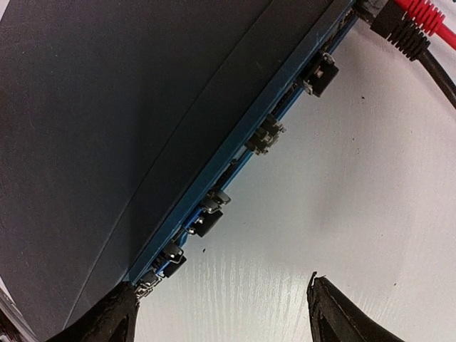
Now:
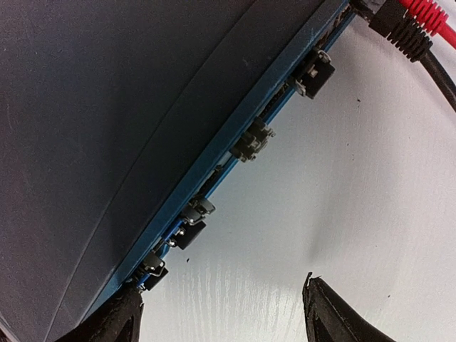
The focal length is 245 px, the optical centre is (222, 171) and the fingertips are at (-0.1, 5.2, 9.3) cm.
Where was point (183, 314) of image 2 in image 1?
[198, 303]
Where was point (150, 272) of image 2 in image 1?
[170, 260]
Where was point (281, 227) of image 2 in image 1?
[292, 217]
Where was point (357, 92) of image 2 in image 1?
[361, 89]
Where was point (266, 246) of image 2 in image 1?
[278, 236]
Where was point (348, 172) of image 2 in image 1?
[353, 164]
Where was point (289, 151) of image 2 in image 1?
[299, 145]
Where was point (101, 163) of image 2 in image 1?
[126, 156]
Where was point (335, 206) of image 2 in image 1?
[342, 197]
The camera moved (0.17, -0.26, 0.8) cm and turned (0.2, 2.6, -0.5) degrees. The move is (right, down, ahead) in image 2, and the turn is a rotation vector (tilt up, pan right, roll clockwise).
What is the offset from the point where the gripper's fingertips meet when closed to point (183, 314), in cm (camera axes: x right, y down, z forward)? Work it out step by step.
Same point in image 1: (198, 303)
Lens distortion: too large to triangulate
Depth by eye ~ 12.7 cm
Right of the camera ~ -2.3 cm
Down from the camera ~ 8.5 cm
Offset = (right, down, depth) - fingertips = (-2.3, 8.5, 12.7) - (-0.1, 5.2, 9.3) = (-2.2, 3.3, 3.4) cm
Between the fingers? no
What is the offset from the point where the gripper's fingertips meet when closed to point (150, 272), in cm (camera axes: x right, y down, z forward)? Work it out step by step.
Same point in image 1: (170, 260)
Lens distortion: too large to triangulate
Depth by eye ~ 8.8 cm
Right of the camera ~ -2.8 cm
Down from the camera ~ 4.0 cm
Offset = (right, down, depth) - fingertips = (-2.8, 4.0, 8.8) - (-0.1, 5.2, 9.3) = (-2.7, -1.2, -0.5) cm
Between the fingers? maybe
